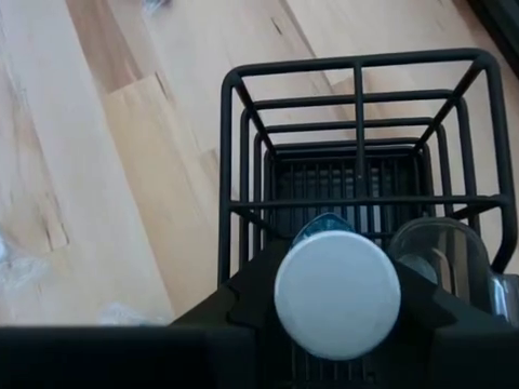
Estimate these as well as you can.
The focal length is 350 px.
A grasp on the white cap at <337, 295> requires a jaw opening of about 0.9 inches.
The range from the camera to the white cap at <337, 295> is 2.5 inches.
